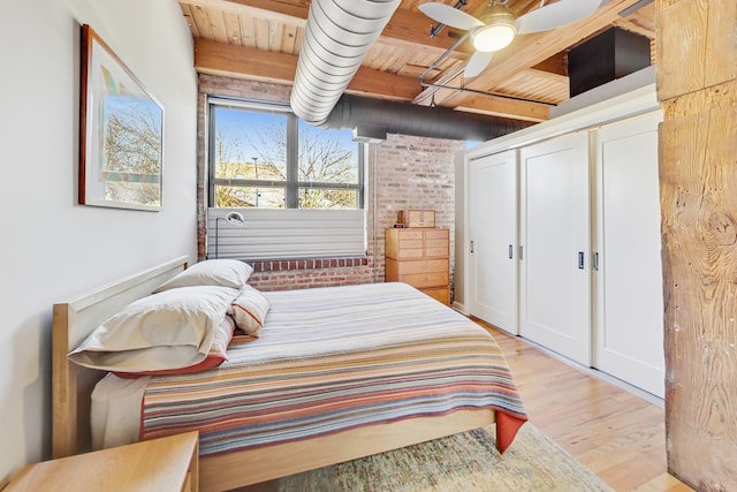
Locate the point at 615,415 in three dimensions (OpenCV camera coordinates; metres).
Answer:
(1.60, 1.09, 2.03)

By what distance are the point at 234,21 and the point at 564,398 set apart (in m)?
4.14

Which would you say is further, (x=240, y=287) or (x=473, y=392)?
(x=240, y=287)

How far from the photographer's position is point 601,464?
1.62 m

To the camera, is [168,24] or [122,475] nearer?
[122,475]

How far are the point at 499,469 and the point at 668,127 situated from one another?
1630 mm

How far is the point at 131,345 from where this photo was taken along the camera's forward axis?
119 cm

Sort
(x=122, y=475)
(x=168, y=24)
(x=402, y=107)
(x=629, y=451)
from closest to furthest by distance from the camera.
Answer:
(x=122, y=475), (x=629, y=451), (x=168, y=24), (x=402, y=107)

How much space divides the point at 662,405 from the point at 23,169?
3.51m

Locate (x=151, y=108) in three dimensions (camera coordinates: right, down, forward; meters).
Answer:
(-1.34, -0.85, 1.94)

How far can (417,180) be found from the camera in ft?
15.0

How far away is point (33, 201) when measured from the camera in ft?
3.37

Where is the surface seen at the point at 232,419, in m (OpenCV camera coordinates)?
(-0.54, 0.68, 1.23)

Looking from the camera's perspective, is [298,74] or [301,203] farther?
[301,203]

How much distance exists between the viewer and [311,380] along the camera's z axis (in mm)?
1357

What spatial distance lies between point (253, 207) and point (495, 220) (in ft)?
9.43

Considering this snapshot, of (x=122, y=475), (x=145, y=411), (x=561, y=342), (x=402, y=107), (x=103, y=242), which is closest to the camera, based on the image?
(x=122, y=475)

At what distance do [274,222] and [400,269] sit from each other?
1668 mm

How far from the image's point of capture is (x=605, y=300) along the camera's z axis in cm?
256

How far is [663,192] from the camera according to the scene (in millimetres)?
1009

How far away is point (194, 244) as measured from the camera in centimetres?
338

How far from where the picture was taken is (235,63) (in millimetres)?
3273

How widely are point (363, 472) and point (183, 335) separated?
3.62ft
